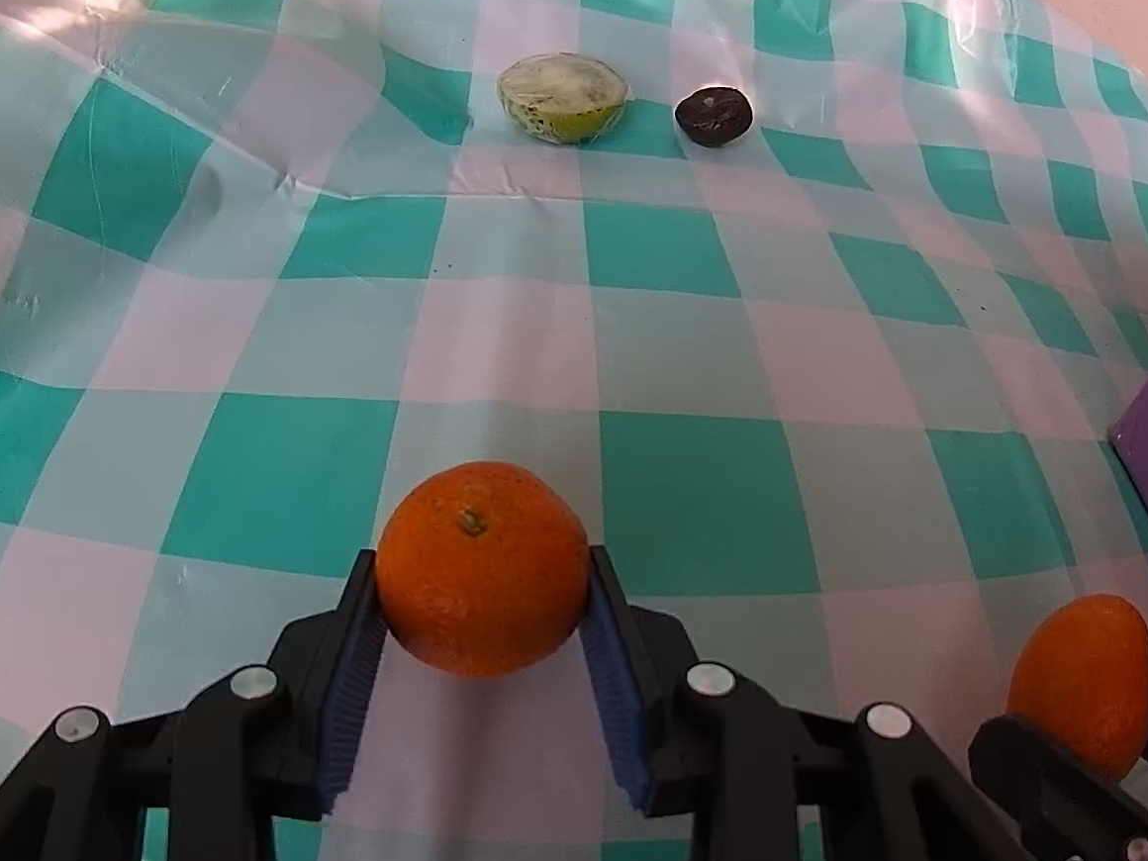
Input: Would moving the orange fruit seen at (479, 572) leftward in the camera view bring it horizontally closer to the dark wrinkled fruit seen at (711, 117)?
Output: No
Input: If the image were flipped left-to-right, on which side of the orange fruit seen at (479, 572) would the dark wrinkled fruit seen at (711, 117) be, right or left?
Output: Left
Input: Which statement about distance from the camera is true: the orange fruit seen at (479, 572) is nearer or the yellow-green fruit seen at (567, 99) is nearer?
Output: The orange fruit is nearer
